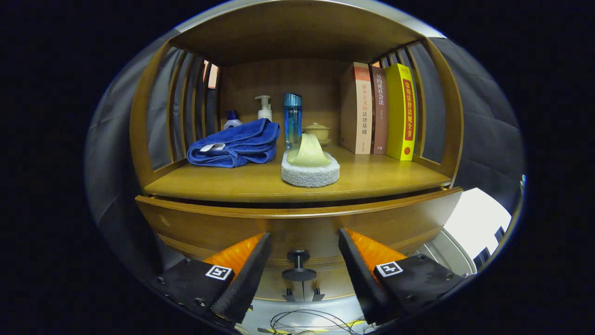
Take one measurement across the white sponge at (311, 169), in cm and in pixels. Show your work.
True size ~ 7.4 cm
Edges: (281, 168), (338, 170)
Apparent size = sqrt((338 - 281)**2 + (170 - 168)**2) = 57 px
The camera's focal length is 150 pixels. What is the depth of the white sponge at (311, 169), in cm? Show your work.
Distance = focal length * true size / apparent size = 150 * 7.4 / 57 = 19.5 cm
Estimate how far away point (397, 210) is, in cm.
13.3
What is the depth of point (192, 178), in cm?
21.7
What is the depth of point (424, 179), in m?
0.195
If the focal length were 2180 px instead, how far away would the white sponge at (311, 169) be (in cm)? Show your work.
Distance = focal length * true size / apparent size = 2180 * 7.4 / 57 = 283.0 cm
